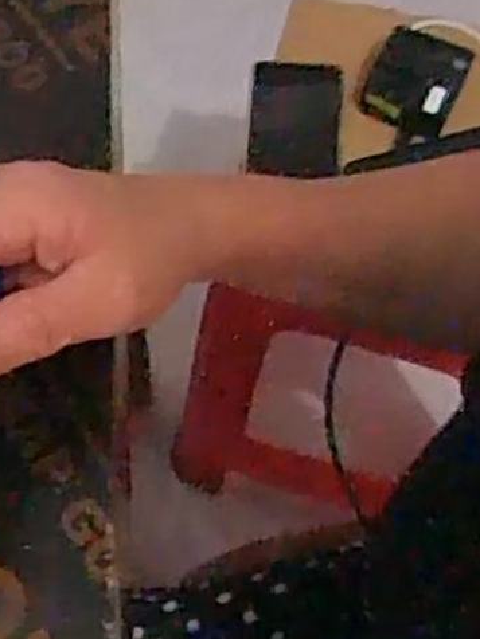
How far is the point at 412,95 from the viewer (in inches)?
33.85

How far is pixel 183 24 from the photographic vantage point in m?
1.506

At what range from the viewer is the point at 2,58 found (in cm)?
47.2

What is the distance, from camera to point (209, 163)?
1.449m

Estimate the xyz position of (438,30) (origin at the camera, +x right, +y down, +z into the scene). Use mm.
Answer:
(168, -245, 883)

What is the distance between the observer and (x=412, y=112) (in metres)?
0.861

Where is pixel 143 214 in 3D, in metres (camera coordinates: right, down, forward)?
(-0.034, -0.037, 0.363)

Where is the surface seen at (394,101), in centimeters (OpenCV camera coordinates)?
(12.7, -18.0, 86.3)

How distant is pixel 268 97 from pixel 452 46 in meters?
0.160

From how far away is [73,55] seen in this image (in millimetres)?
477

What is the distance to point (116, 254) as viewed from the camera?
1.157 ft

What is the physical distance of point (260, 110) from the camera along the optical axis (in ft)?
2.886

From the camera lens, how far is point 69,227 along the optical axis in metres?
0.346
